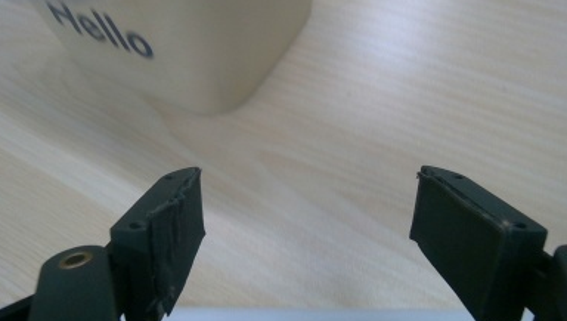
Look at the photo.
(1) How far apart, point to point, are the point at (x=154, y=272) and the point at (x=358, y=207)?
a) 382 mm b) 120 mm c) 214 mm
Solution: b) 120 mm
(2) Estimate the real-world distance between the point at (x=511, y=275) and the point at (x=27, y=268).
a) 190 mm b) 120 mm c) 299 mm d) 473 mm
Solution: a) 190 mm
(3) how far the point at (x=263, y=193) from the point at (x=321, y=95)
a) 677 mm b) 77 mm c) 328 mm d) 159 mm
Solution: b) 77 mm
